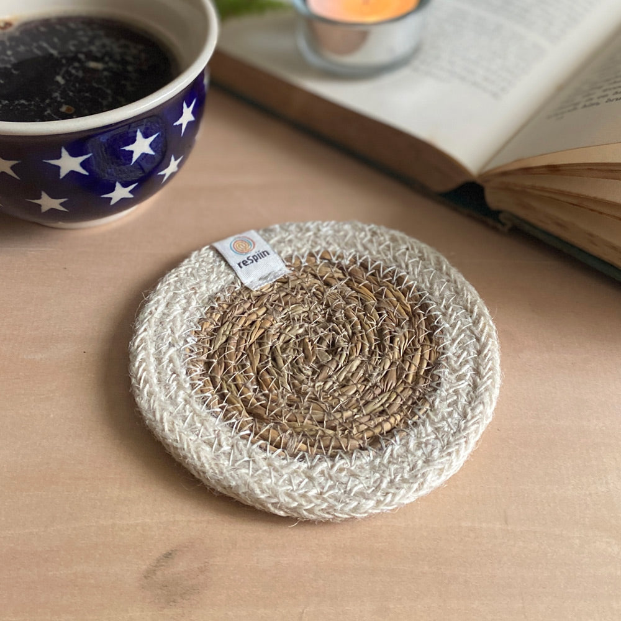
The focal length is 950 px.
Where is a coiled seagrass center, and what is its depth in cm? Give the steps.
Position in the image: (318, 356)
Endpoints: (192, 369), (436, 345)
Span in pixels = √((436 − 192)² + (369 − 345)²) = 245 px
True span ≈ 7.7 cm
Distance = focal length × true span ÷ span in pixels = 950 × 7.7 ÷ 245 = 29.9 cm
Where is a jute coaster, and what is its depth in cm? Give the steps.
Position in the image: (319, 371)
Endpoints: (133, 374), (498, 369)
Span in pixels = √((498 − 133)² + (374 − 369)²) = 365 px
True span ≈ 11.3 cm
Distance = focal length × true span ÷ span in pixels = 950 × 11.3 ÷ 365 = 29.4 cm
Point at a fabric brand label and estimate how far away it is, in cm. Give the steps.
Position in the image: (252, 259)
Endpoints: (221, 240), (279, 277)
Span in pixels = √((279 − 221)² + (277 − 240)²) = 69 px
True span ≈ 2.3 cm
Distance = focal length × true span ÷ span in pixels = 950 × 2.3 ÷ 69 = 31.7 cm
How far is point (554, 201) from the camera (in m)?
0.330
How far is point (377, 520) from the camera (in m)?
0.278
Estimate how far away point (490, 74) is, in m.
0.374
